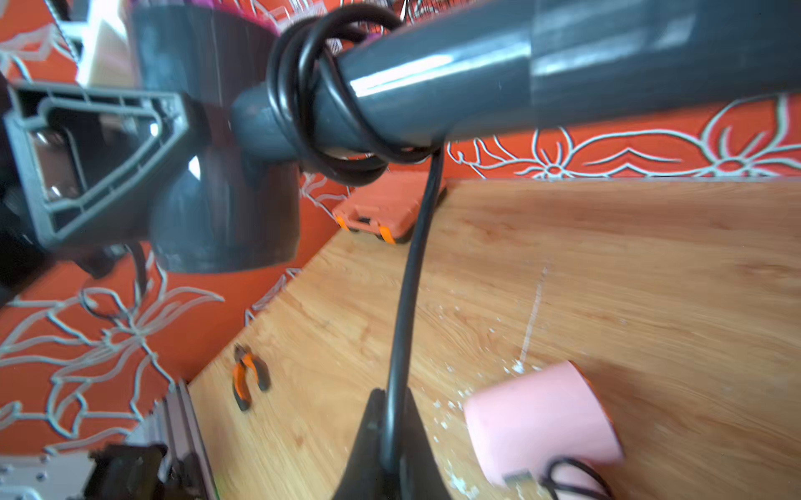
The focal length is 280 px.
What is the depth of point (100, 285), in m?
0.522
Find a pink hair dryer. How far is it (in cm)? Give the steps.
Pixel: (540, 429)
Opposite edges: (480, 466), (611, 422)
Span in pixels = sqrt((611 - 480)^2 + (466 - 422)^2) = 138 px
Real span: about 10.9 cm
Distance from the camera = focal length * real span / span in pixels = 280 * 10.9 / 138 = 22.1 cm
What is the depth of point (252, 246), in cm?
13.3
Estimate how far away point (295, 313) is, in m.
0.615
